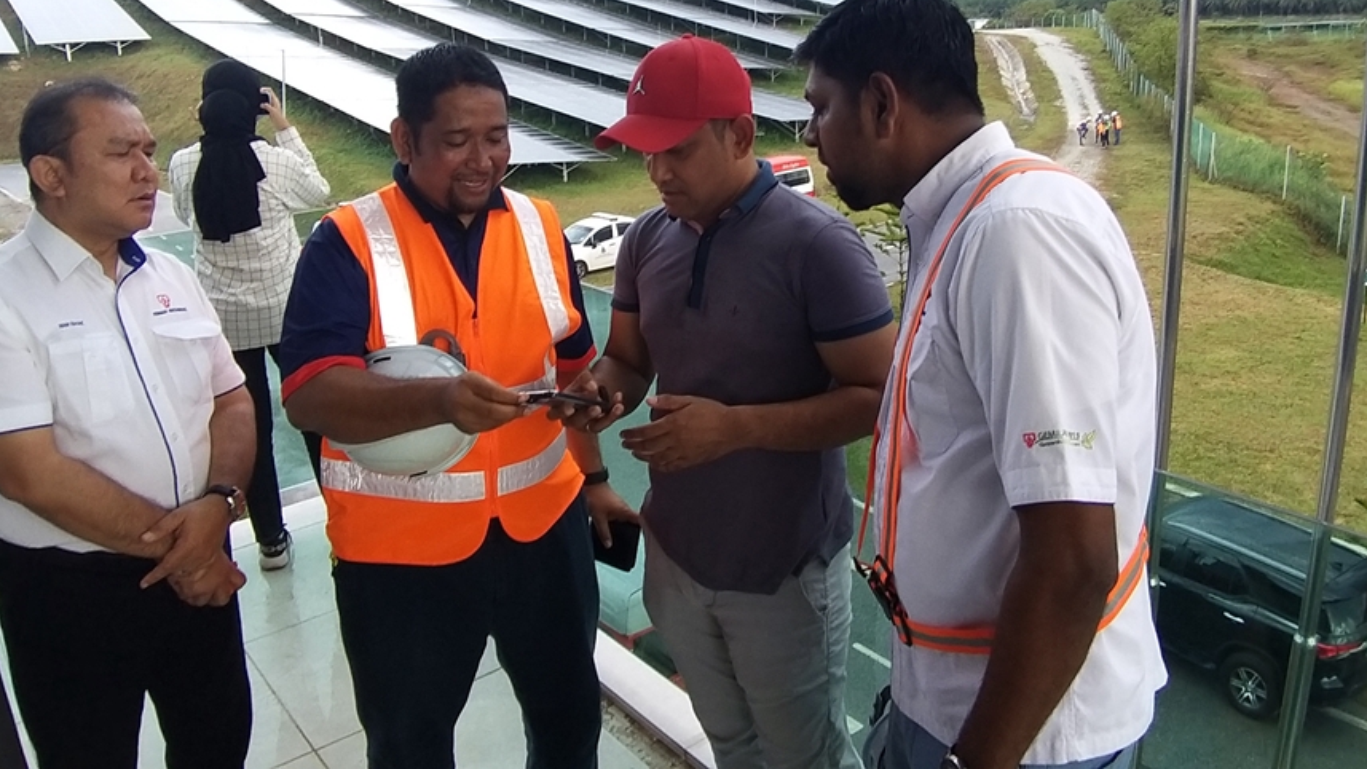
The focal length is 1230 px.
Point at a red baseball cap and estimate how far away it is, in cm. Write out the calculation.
Position in the image: (680, 94)
Endpoints: (597, 145), (739, 59)
Size in the image = sqrt((739 - 597)^2 + (145 - 59)^2) = 166 px
Real size: about 25.2 cm
Distance from the camera = focal length * real size / size in the image = 1230 * 25.2 / 166 = 186.7 cm
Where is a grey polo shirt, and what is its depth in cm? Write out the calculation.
Position in the image: (740, 359)
Endpoints: (748, 592), (761, 163)
Size in the image = sqrt((761 - 748)^2 + (592 - 163)^2) = 429 px
Real size: about 66.8 cm
Distance from the camera = focal length * real size / size in the image = 1230 * 66.8 / 429 = 191.5 cm
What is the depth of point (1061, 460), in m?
1.215
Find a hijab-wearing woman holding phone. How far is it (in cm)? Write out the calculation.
Position in the image: (249, 248)
Endpoints: (232, 64), (273, 565)
Size in the image = sqrt((273 - 232)^2 + (565 - 64)^2) = 503 px
Real size: about 131.9 cm
Distance from the camera = focal length * real size / size in the image = 1230 * 131.9 / 503 = 322.5 cm
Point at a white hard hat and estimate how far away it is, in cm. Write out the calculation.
Position in the image: (413, 441)
Endpoints: (412, 474), (418, 345)
Size in the image = sqrt((418 - 412)^2 + (474 - 345)^2) = 129 px
Real size: about 18.9 cm
Distance from the camera = focal length * real size / size in the image = 1230 * 18.9 / 129 = 180.2 cm
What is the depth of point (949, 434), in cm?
136.8
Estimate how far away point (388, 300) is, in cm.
184.0
